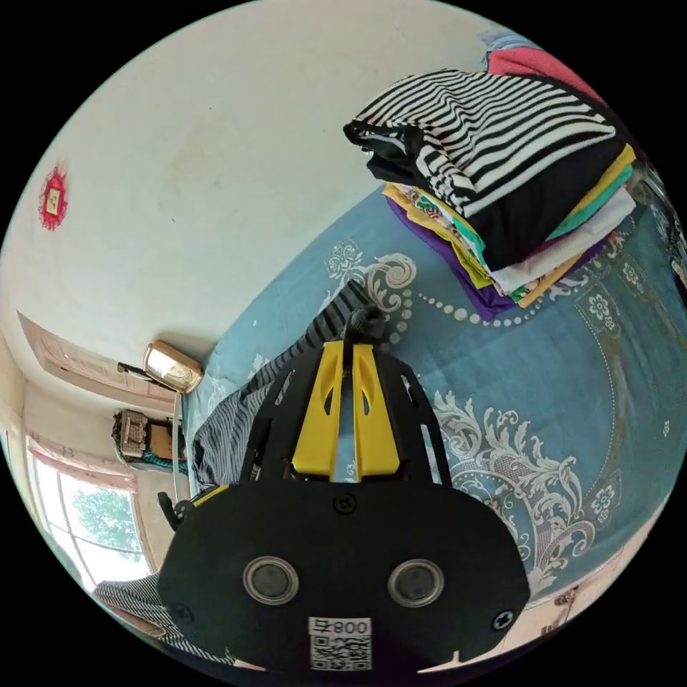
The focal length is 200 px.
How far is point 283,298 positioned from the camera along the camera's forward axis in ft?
2.039

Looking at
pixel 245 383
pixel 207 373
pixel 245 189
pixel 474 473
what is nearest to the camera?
pixel 474 473

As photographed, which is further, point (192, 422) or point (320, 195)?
point (192, 422)

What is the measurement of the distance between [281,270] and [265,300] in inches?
5.23

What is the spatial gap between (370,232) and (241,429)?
0.683 m

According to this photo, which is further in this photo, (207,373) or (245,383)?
(207,373)

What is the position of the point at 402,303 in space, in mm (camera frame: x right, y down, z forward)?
(103, -87, 358)

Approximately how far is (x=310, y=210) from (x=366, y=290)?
37.9 centimetres

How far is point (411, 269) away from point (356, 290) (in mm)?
119

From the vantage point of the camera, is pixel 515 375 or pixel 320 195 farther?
pixel 320 195

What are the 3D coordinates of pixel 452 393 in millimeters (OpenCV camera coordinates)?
(152, 63, 262)

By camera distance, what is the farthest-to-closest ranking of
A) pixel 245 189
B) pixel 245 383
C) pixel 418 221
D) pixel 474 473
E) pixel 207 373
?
pixel 207 373 > pixel 245 383 > pixel 245 189 > pixel 418 221 > pixel 474 473

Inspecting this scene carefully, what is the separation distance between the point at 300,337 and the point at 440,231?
0.390m

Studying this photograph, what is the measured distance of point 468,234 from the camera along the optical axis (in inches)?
7.42

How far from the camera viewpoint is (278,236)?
60.0cm

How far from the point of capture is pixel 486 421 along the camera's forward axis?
22.2 cm

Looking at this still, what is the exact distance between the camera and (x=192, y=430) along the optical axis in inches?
37.68

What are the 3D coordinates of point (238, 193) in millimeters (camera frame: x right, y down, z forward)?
(-329, -474, 446)

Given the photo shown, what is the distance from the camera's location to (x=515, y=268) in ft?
0.568

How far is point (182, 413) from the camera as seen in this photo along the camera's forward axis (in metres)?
1.058

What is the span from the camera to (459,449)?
0.230 meters

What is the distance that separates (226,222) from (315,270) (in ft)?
1.166

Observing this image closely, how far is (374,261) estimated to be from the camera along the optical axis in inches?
16.92
